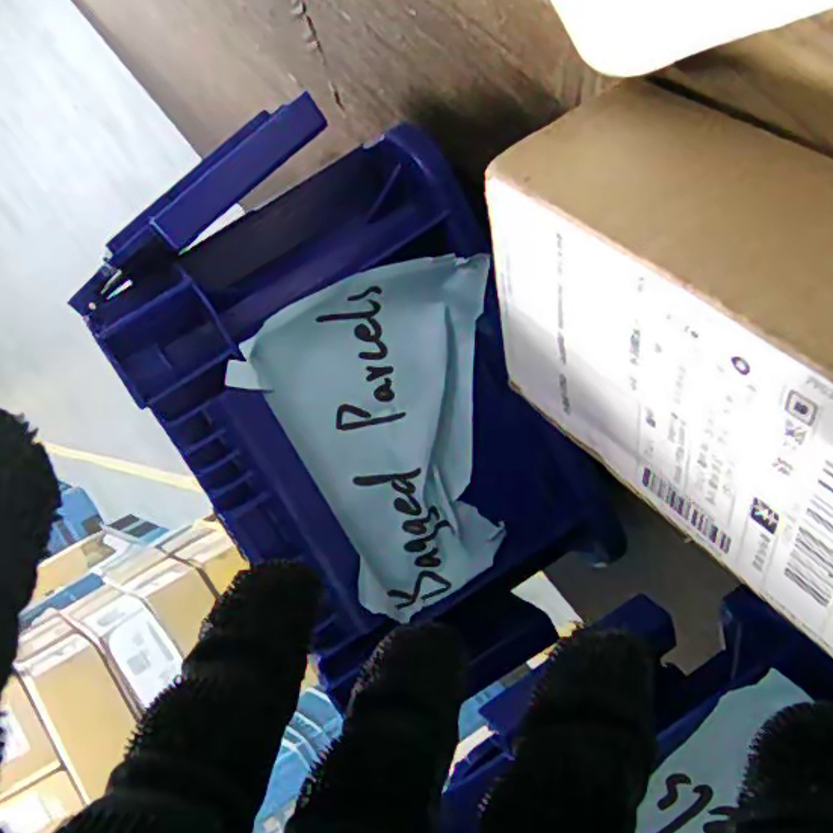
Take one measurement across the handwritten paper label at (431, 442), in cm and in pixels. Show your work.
Actual size ≈ 12.0 cm
Edges: (336, 285), (496, 548)
Size in the image = √((496 − 336)² + (548 − 285)²) = 308 px
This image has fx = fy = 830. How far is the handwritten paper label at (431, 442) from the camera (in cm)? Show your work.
Depth = focal length × actual size / size in the image = 830 × 12.0 / 308 = 32.3 cm
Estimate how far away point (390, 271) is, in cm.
28.5
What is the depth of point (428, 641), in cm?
14.0
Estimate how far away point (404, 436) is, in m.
0.313
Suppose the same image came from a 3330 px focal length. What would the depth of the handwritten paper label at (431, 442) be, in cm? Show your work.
Depth = focal length × actual size / size in the image = 3330 × 12.0 / 308 = 129.7 cm
